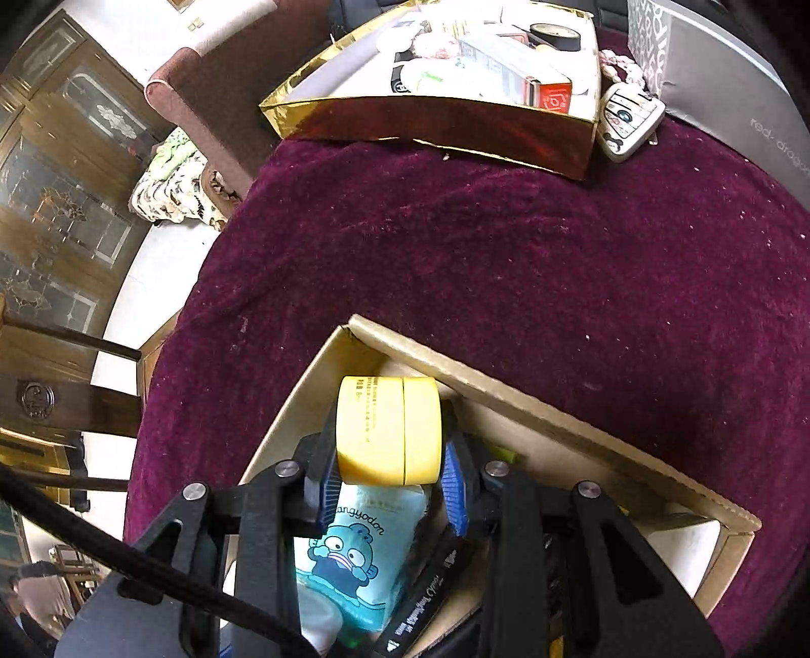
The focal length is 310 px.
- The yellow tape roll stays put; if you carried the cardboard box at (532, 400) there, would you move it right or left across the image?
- Left
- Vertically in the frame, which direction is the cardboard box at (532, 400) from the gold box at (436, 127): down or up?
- Down
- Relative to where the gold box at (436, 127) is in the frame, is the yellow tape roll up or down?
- Down
